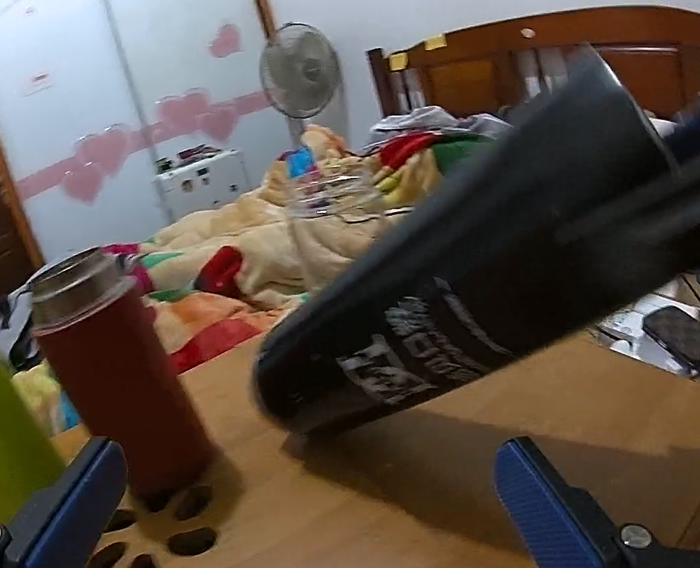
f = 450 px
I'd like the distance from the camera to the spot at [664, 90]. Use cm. 82.0 centimetres
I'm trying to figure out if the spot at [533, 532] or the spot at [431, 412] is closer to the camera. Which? the spot at [533, 532]
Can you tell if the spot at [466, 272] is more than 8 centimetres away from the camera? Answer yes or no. yes
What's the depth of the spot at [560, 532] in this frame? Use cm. 7.6 centimetres
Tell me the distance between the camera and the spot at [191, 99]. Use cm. 202.4 centimetres
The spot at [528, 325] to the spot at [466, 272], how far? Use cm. 2.1 centimetres
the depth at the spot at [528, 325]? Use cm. 10.8 centimetres
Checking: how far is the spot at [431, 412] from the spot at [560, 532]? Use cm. 14.9 centimetres
